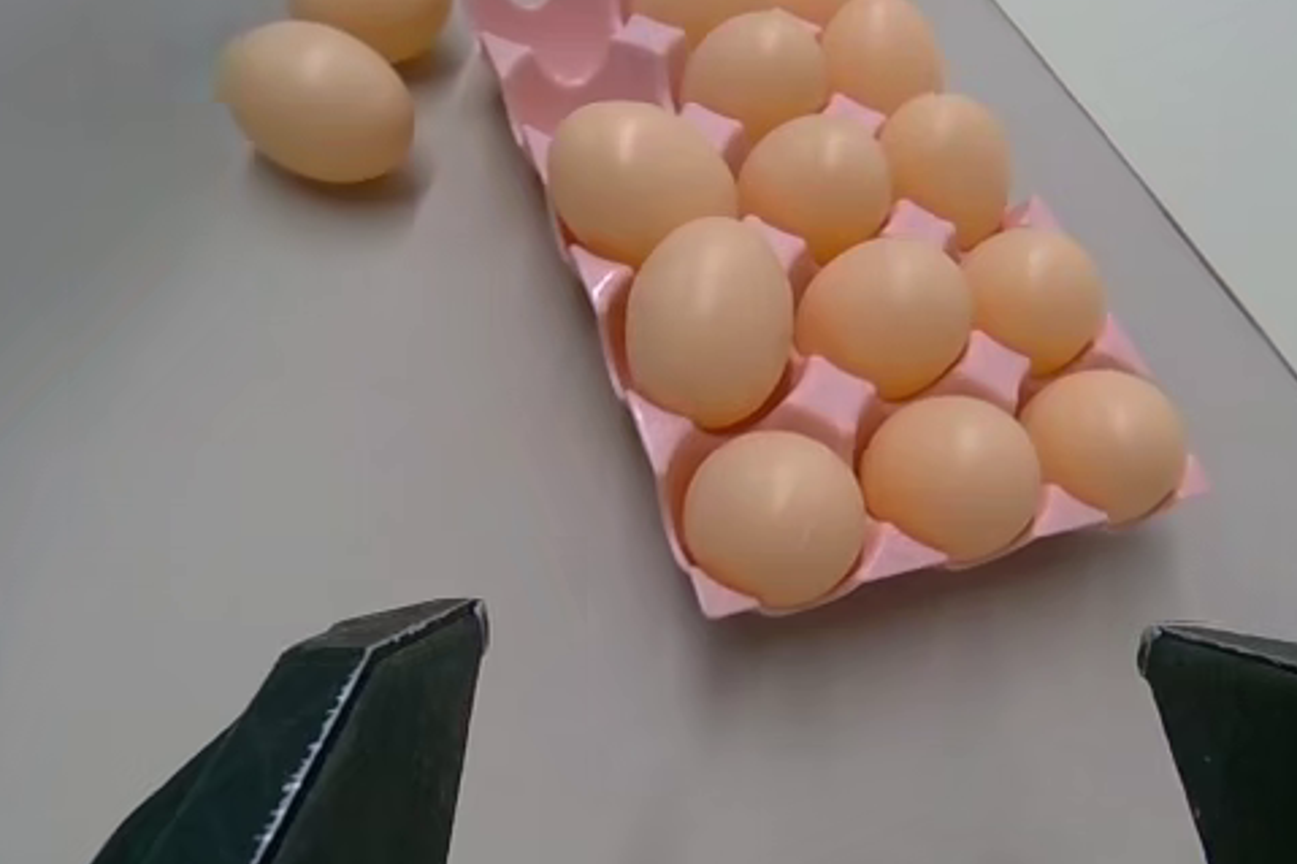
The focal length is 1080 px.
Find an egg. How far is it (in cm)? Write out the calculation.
Pixel: (318, 104)
Opposite edges: (293, 170), (339, 32)
Apparent span = sqrt((339 - 293)^2 + (170 - 32)^2) = 145 px
Real span ≈ 3.9 cm
Depth = focal length * real span / apparent span = 1080 * 3.9 / 145 = 29.0 cm
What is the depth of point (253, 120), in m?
0.278
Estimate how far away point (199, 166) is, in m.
0.293
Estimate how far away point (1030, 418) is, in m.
0.264
